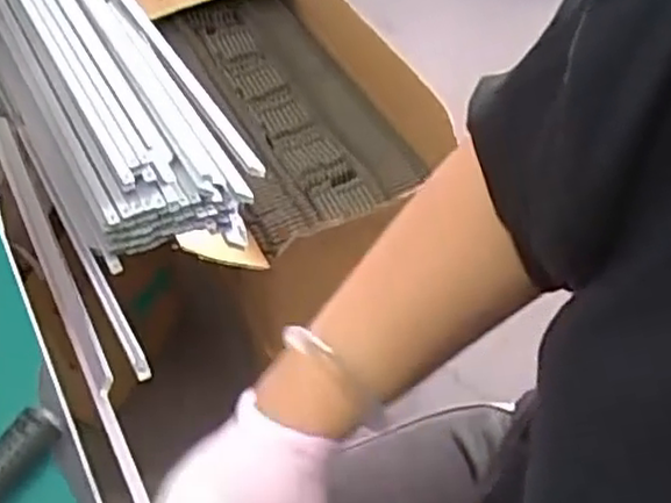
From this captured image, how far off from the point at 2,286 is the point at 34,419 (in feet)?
0.327

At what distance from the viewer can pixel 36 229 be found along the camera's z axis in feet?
2.368

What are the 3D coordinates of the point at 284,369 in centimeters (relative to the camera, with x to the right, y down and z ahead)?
(-2.9, 6.5, 45.8)

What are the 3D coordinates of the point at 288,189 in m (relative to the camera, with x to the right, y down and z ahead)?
(-0.059, -0.077, 1.024)

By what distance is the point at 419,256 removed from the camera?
47.1 cm

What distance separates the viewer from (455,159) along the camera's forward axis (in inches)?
18.70

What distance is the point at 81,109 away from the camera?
0.739 metres

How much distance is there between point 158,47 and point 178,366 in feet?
2.074

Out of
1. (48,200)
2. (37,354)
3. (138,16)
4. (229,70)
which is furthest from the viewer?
(229,70)

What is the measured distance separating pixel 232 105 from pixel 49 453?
31.19 inches

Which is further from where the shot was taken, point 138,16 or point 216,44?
point 216,44

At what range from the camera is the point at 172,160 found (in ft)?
2.365

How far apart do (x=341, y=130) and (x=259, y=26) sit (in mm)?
228

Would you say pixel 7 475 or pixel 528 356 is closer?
pixel 7 475

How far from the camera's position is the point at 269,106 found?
1.138 m

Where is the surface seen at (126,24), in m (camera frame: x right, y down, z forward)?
(-0.220, -0.238, 0.842)

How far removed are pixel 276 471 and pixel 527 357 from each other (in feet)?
0.980

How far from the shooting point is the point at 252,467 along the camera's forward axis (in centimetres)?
41.9

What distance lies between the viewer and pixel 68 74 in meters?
0.766

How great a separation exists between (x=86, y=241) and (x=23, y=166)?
12.0 cm

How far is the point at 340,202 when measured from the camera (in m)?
1.008

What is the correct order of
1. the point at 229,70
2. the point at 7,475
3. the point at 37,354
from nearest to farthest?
the point at 7,475 → the point at 37,354 → the point at 229,70

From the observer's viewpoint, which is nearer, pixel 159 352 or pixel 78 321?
pixel 78 321
